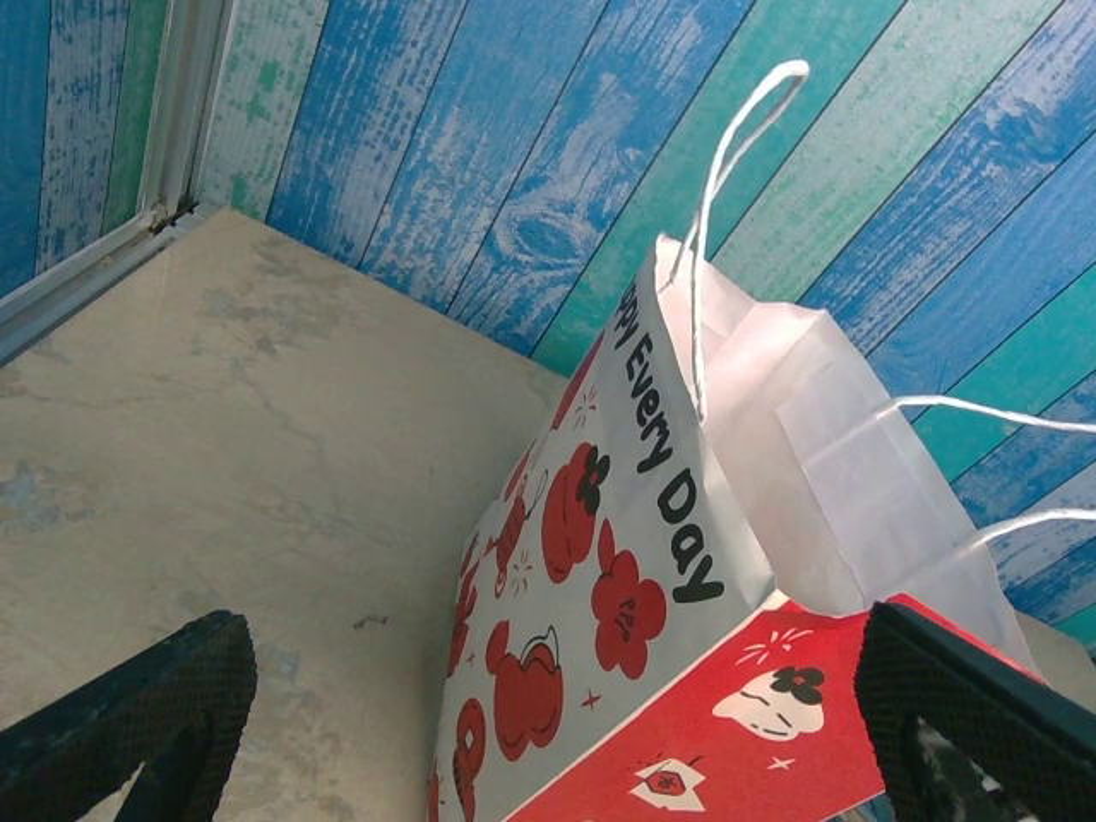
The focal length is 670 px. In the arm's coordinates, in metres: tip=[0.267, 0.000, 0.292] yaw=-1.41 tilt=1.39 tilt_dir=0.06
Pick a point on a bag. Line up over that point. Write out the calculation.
Bag: pixel (675, 565)
Where the gripper would land: below the image
Error right in the image ~ 0.067 m
Error up in the image ~ 0.074 m
Image right, in the arm's axes = (cos(yaw), sin(yaw)) = (cos(-1.41), sin(-1.41)) = (0.160, -0.987)
Image up, in the arm's axes = (-sin(yaw), cos(yaw)) = (0.987, 0.160)
Move = error right * image right + error up * image up = 0.067 * (0.160, -0.987) + 0.074 * (0.987, 0.160) = (0.084, -0.054) m
New position = tip + move = (0.267, 0.000) + (0.084, -0.054) = (0.351, -0.054) m
Length of the move = sqrt(0.084**2 + (-0.054)**2) = 0.100 m
Already lined up (within 0.02 m)? 0.100 >= 0.02, so no
